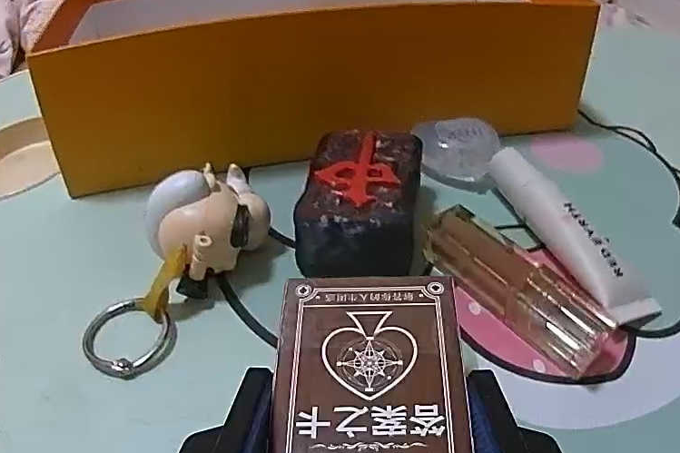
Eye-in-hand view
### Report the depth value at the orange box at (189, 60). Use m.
It's 0.188 meters away.

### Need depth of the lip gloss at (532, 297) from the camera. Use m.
Its depth is about 0.164 meters.

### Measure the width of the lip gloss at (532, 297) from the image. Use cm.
Roughly 2.1 centimeters.

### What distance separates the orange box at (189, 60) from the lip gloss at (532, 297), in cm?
approx 14.3 centimeters

